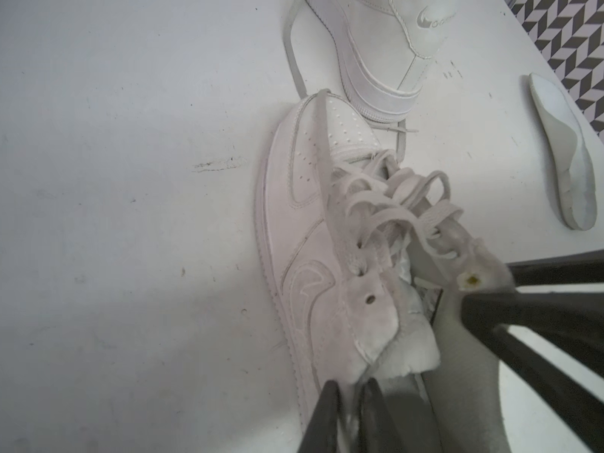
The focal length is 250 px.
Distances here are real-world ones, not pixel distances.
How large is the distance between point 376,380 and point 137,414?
141 millimetres

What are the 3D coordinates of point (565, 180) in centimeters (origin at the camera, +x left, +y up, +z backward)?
(-35.5, 6.0, -30.3)

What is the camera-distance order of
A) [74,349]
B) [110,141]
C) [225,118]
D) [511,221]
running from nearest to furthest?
1. [74,349]
2. [110,141]
3. [225,118]
4. [511,221]

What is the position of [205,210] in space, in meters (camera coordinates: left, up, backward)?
(0.070, 0.010, -0.199)

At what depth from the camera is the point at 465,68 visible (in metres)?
0.370

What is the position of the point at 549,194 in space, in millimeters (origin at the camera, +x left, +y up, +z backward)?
(-333, 41, -305)

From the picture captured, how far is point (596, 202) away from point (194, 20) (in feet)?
1.837

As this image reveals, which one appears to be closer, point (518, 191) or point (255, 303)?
point (255, 303)

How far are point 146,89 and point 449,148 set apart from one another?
308 mm

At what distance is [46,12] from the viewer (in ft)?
0.786

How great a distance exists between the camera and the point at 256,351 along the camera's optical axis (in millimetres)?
168

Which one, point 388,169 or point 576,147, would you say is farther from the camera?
point 576,147

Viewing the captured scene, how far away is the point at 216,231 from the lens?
194mm

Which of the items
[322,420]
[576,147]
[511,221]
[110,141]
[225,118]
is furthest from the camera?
[576,147]

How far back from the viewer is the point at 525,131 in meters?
0.347

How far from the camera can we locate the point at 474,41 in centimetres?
41.3

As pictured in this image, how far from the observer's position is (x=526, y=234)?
0.266m

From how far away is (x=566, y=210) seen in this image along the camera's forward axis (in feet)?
0.942

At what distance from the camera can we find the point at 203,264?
0.603 feet

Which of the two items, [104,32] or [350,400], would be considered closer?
[350,400]

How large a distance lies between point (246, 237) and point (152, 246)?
0.060 metres

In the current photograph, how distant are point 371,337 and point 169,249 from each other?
0.152m

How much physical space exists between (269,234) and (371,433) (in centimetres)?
12.7
